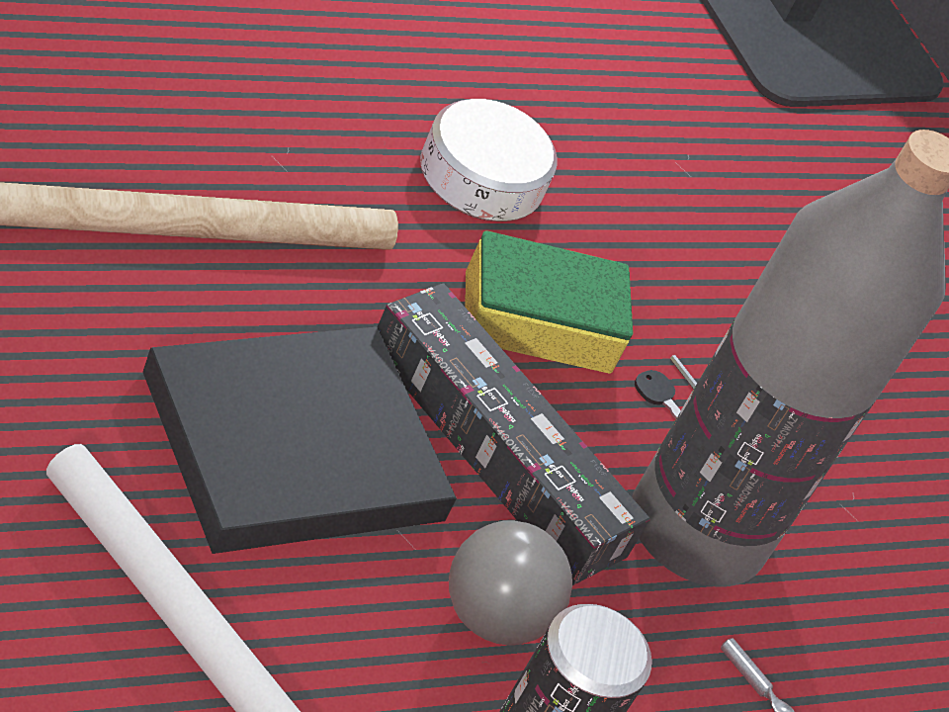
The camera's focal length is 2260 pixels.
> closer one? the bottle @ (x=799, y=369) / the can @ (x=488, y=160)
the bottle
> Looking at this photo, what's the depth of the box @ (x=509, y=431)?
~4.2 feet
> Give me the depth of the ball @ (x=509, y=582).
~3.9 feet
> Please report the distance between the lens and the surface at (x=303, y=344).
~4.3 feet
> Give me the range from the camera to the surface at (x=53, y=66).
~4.7 feet
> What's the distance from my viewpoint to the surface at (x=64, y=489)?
~3.9 feet
